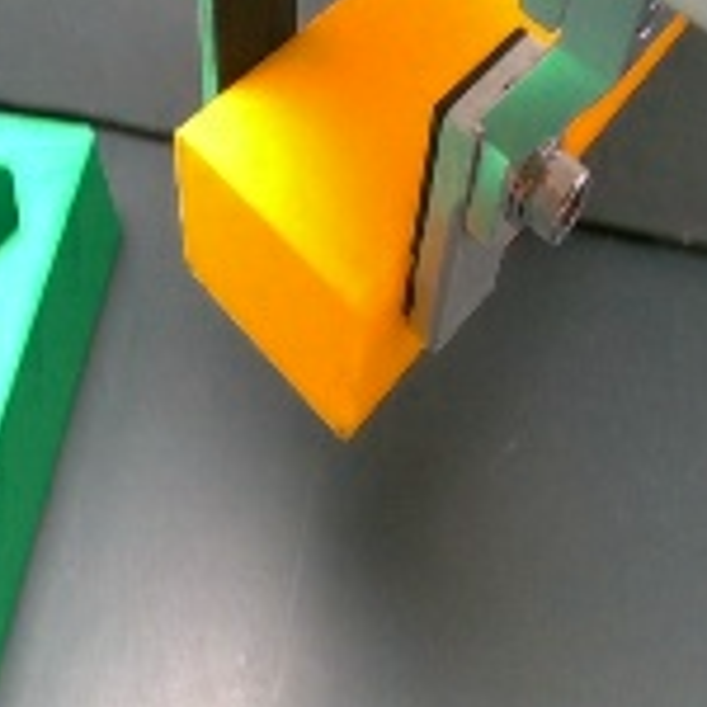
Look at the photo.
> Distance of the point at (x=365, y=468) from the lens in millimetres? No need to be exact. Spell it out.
Two hundred ninety-five millimetres
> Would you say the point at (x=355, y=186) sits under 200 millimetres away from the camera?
Yes
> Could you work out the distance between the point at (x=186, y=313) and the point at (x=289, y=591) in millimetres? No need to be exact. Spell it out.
One hundred six millimetres
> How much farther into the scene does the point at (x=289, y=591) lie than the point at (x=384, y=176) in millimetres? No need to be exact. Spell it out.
One hundred thirty-four millimetres
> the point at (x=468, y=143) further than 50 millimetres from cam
Yes
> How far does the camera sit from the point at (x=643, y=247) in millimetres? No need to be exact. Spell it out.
Three hundred forty-one millimetres
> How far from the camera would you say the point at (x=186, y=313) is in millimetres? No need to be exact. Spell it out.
Three hundred twenty-three millimetres
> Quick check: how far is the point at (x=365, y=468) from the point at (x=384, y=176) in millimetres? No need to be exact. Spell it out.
One hundred sixty-six millimetres
